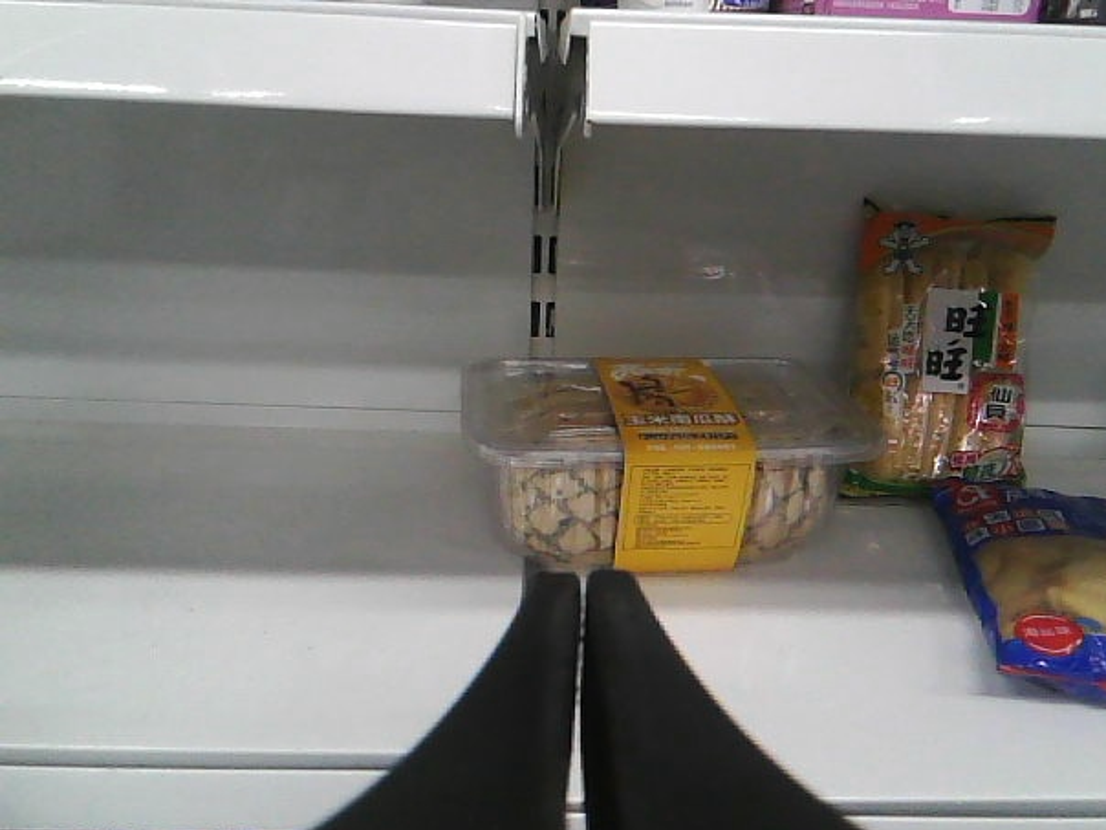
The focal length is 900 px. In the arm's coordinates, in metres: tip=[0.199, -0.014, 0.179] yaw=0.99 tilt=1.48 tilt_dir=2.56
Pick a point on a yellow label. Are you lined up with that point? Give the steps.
Yellow label: at (689, 468)
Spot straight below the gripper: below the picture
Gap right in the picture ≈ 0.067 m
Gap up in the picture ≈ 0.324 m
Picture right, in the arm's axes = (cos(yaw), sin(yaw)) = (cos(0.99), sin(0.99)) = (0.549, 0.836)
Picture up, in the arm's axes = (-sin(yaw), cos(yaw)) = (-0.836, 0.549)
Move = gap right × picture right + gap up × picture up = 0.067 × (0.549, 0.836) + 0.324 × (-0.836, 0.549) = (-0.234, 0.234) m
New position = tip + move = (0.199, -0.014) + (-0.234, 0.234) = (-0.035, 0.220) m
Distance to move = √((-0.234)² + 0.234²) = 0.331 m
Lined up (within 0.02 m)? 0.331 ≥ 0.02, so no
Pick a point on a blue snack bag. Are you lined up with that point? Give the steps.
Blue snack bag: at (1068, 587)
Spot straight below the gripper: below the picture
Gap right in the picture ≈ 0.262 m
Gap up in the picture ≈ 0.282 m
Picture right, in the arm's axes = (cos(yaw), sin(yaw)) = (cos(0.99), sin(0.99)) = (0.549, 0.836)
Picture up, in the arm's axes = (-sin(yaw), cos(yaw)) = (-0.836, 0.549)
Move = gap right × picture right + gap up × picture up = 0.262 × (0.549, 0.836) + 0.282 × (-0.836, 0.549) = (-0.092, 0.374) m
New position = tip + move = (0.199, -0.014) + (-0.092, 0.374) = (0.107, 0.360) m
Distance to move = √((-0.092)² + 0.374²) = 0.385 m
Lined up (within 0.02 m)? 0.385 ≥ 0.02, so no
